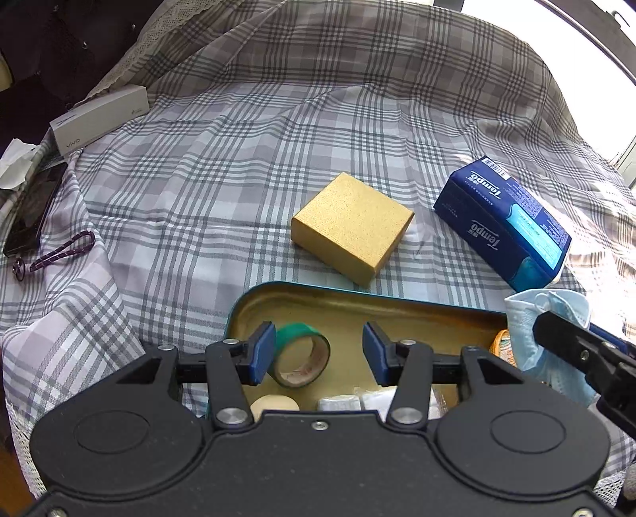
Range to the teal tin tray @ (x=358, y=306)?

Around 25.2 cm.

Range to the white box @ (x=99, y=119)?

Around 34.8 cm.

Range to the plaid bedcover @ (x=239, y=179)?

Around 32.3 cm.

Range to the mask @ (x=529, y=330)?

Around 12.2 cm.

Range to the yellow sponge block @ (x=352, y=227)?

Around 25.7 cm.

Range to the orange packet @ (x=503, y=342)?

Around 21.1 cm.

